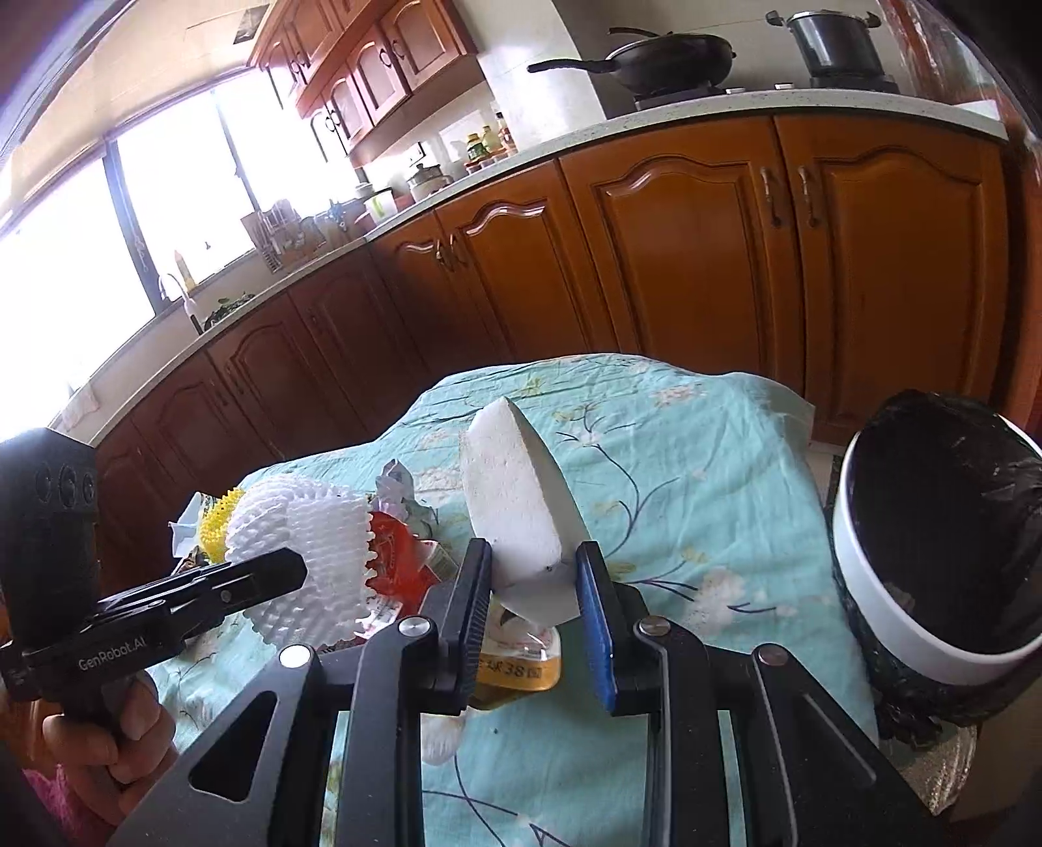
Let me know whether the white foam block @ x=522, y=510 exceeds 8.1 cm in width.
no
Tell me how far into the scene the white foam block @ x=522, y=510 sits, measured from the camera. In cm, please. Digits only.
12.5
